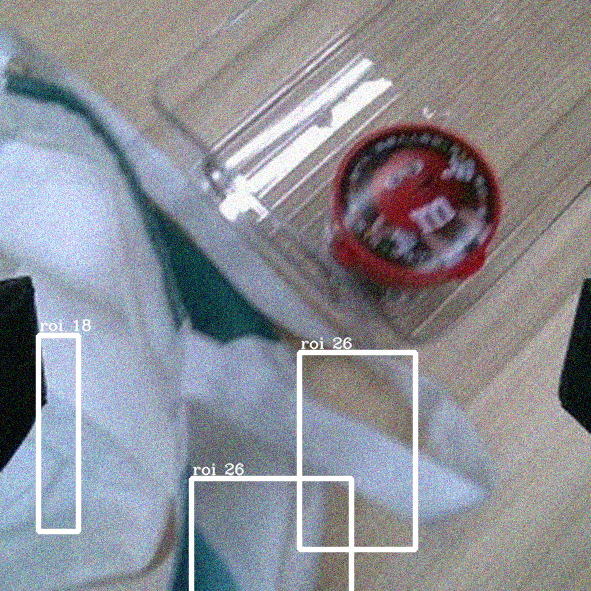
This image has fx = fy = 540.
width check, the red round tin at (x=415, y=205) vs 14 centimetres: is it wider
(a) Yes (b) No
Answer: b
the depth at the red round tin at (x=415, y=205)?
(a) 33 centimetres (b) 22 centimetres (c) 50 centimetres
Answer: b
